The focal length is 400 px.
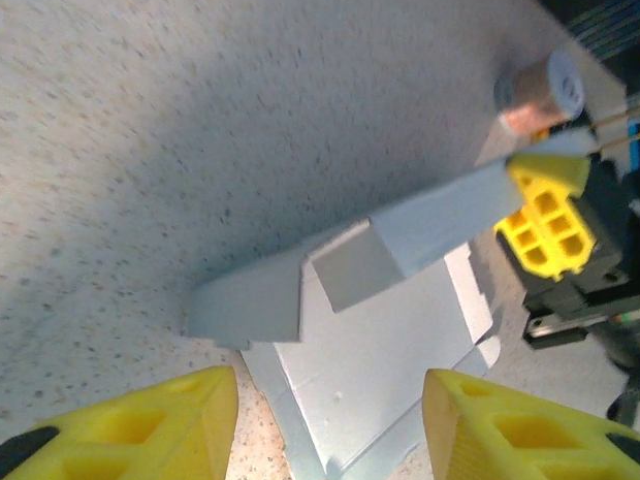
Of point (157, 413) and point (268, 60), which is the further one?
point (268, 60)

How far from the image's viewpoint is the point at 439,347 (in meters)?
0.352

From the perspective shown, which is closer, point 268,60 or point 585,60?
point 268,60

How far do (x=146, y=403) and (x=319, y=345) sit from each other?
0.714 feet

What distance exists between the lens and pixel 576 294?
19.9 cm

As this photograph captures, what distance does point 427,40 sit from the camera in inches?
15.78

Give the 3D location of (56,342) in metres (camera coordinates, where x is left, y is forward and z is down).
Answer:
(0.130, 0.197, 0.050)

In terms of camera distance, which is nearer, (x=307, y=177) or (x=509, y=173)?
(x=509, y=173)

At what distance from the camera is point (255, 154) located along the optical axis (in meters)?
0.273

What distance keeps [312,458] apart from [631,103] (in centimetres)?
85.8

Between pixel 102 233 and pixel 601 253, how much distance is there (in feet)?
0.818

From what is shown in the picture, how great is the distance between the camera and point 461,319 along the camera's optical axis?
374 millimetres

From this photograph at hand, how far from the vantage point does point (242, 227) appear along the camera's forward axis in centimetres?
26.1

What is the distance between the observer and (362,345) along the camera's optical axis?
30.4 centimetres

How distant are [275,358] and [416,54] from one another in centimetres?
31.2

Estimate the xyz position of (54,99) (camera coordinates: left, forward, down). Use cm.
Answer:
(13.9, 21.0, -7.3)

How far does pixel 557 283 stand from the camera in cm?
20.5

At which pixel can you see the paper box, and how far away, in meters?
(376, 337), 0.312 meters
